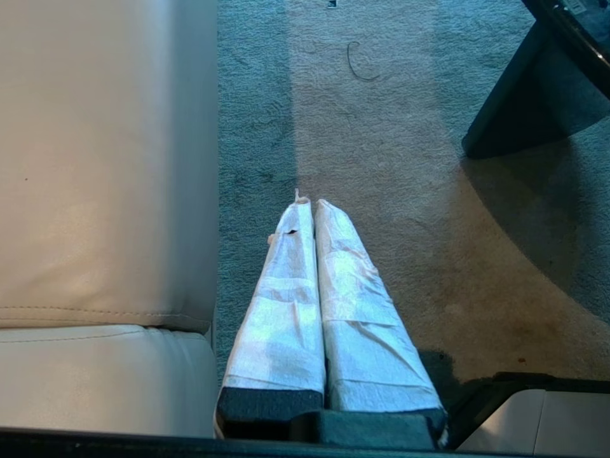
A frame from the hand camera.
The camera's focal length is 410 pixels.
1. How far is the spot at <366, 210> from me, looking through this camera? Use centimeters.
71.1cm
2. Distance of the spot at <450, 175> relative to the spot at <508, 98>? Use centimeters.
21.1cm
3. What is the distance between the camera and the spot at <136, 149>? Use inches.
10.3in
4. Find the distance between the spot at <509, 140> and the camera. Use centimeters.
67.5cm
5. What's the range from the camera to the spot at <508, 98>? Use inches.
21.1in
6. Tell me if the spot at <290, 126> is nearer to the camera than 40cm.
no
